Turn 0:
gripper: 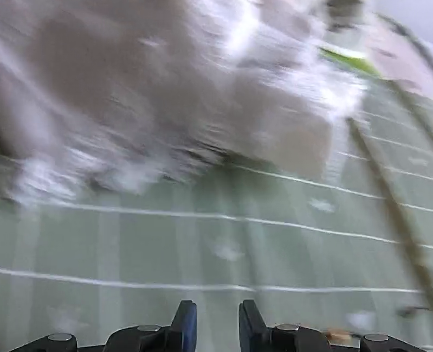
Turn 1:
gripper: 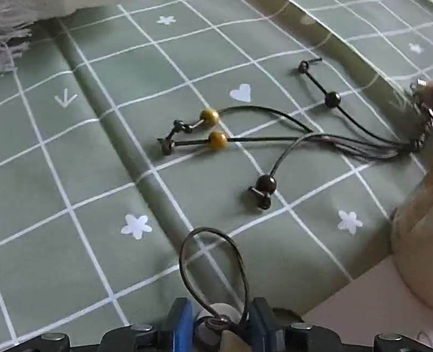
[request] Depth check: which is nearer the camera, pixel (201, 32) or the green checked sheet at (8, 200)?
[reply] The green checked sheet at (8, 200)
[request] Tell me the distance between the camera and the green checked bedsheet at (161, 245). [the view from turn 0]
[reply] About 23.2 cm
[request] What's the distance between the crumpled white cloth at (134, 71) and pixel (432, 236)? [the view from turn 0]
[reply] About 31.3 cm
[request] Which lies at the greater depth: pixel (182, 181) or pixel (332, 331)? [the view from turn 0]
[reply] Pixel (182, 181)
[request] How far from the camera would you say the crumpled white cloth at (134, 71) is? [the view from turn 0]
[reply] About 24.2 cm
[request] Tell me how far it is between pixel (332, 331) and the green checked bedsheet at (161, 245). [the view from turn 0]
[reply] About 12.0 cm
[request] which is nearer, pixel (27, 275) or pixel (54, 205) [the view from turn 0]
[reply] Pixel (27, 275)
